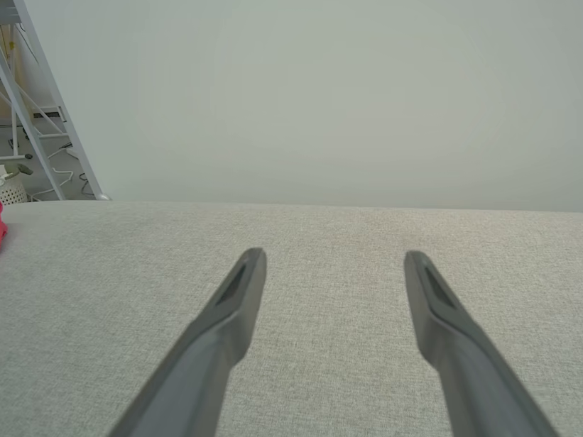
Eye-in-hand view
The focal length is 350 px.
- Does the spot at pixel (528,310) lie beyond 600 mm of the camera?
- no
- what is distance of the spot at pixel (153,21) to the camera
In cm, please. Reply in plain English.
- The camera is separated from the spot at pixel (153,21) by 62.8 cm.
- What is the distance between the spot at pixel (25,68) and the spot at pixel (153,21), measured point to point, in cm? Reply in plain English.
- The direct distance between the spot at pixel (25,68) and the spot at pixel (153,21) works out to 269.8 cm.
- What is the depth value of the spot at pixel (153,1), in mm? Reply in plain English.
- The depth of the spot at pixel (153,1) is 611 mm.
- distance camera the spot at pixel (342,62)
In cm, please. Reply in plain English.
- In this image, the depth of the spot at pixel (342,62) is roughly 56.3 cm.
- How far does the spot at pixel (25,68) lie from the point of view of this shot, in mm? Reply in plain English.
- The range from the camera to the spot at pixel (25,68) is 2621 mm.
